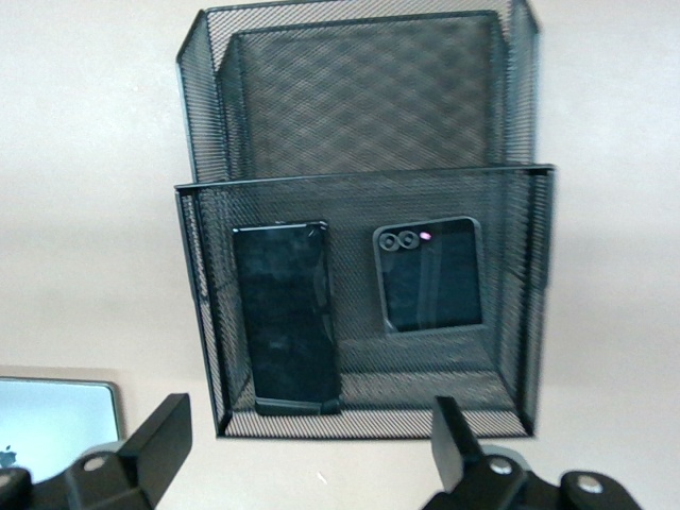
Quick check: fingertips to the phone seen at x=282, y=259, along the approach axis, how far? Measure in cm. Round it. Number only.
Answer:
14
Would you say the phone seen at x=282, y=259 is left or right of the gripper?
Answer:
left
